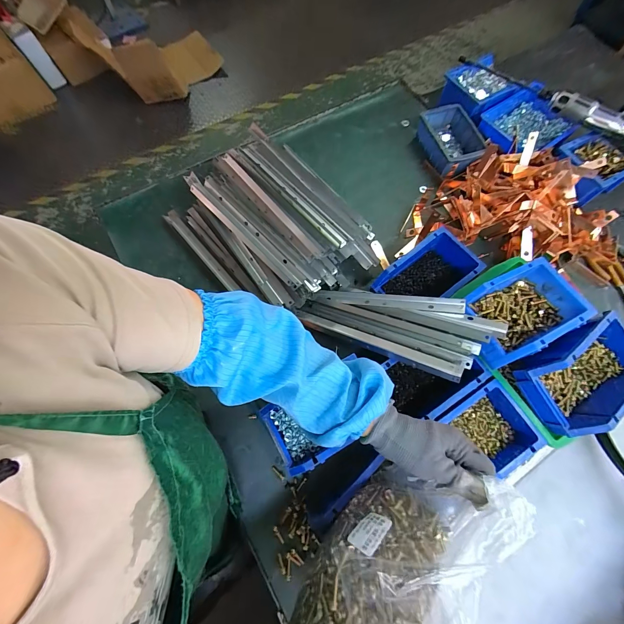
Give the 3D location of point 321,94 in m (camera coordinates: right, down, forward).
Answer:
(0.059, -1.333, 1.778)

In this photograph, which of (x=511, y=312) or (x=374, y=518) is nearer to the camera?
(x=374, y=518)

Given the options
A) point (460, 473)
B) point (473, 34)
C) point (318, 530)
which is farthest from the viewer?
point (473, 34)

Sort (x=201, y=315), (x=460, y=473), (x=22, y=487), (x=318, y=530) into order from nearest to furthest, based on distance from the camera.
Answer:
(x=22, y=487)
(x=201, y=315)
(x=460, y=473)
(x=318, y=530)

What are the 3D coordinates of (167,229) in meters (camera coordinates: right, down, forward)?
(-0.277, -0.159, 0.557)

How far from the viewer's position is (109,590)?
0.531 feet

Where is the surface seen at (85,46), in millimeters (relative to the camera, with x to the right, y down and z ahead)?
(-1346, -1573, 1726)

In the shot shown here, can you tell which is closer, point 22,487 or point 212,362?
point 22,487

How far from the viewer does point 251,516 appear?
406 mm

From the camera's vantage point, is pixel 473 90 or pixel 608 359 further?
pixel 473 90

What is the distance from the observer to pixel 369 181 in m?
0.631

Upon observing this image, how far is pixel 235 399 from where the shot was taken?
293 mm

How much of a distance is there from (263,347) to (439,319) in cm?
27.6

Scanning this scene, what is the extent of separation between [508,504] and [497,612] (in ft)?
0.977

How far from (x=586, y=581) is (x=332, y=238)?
2.013ft

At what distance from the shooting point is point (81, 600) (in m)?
0.150

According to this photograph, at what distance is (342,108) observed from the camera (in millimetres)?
670

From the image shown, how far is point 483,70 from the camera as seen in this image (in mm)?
642

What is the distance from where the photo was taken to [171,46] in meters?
2.064

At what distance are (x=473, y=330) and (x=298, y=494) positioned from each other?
340 mm

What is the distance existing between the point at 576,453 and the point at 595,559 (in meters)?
0.139

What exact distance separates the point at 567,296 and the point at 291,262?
0.407 metres

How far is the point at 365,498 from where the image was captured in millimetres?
343
